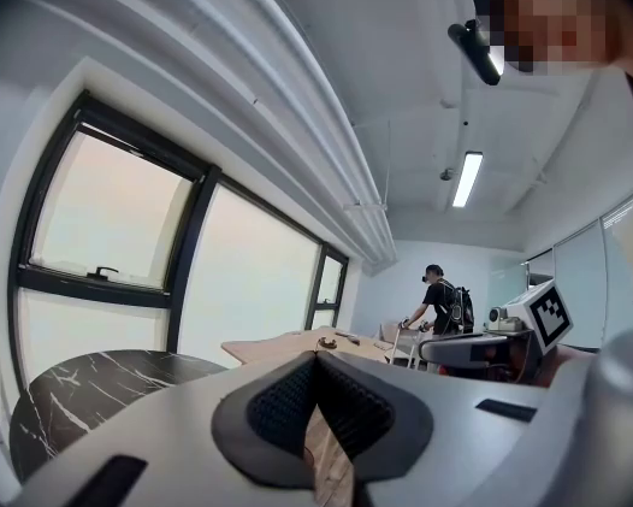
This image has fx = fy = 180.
- The surface at (368, 133) and the surface at (276, 151): which one is nearer to the camera?
= surface at (276, 151)
- Quick one: depth of the surface at (194, 349) (meters)? Number only.
= 1.062
- Is the surface at (300, 206) more remote from the camera than the surface at (390, 121)?
= nope
- what depth is the surface at (274, 98) at
In meters, please. Number only.
= 0.715
- Distance of the surface at (234, 160) from the lens (meters)? Number only.
= 0.976
